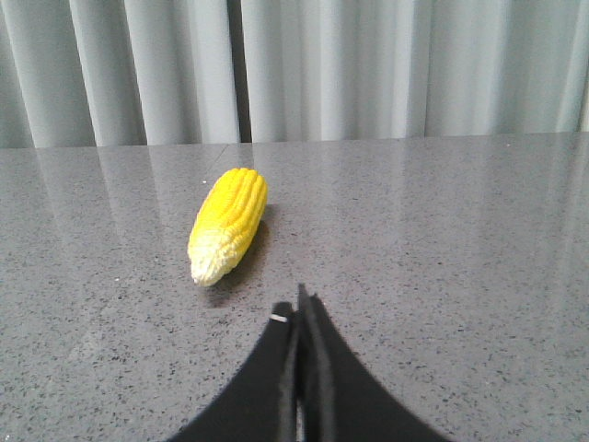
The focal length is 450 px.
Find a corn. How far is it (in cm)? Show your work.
Position in the image: (230, 214)
Endpoints: (198, 213), (251, 240)
Apparent span = sqrt((251 - 198)**2 + (240 - 213)**2) = 59 px
Real span ~ 4.7 cm
Depth = focal length * real span / apparent span = 450 * 4.7 / 59 = 35.8 cm
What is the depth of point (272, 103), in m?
0.725
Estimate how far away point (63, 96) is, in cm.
74.3
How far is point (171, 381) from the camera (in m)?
0.239
